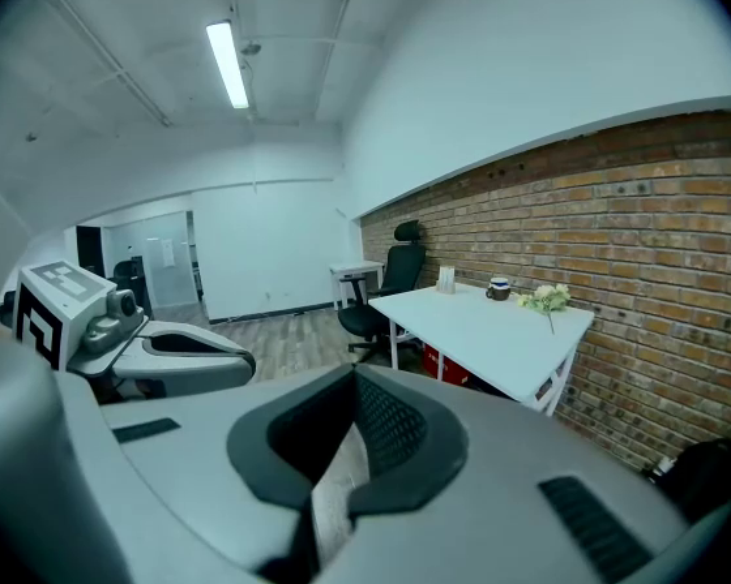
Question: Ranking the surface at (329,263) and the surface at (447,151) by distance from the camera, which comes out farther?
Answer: the surface at (329,263)

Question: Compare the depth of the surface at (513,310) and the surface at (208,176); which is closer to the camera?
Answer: the surface at (513,310)

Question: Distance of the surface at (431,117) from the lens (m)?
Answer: 0.98 m

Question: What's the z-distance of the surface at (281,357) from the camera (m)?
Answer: 1.86 m

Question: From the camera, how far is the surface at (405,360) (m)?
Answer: 1.71 m

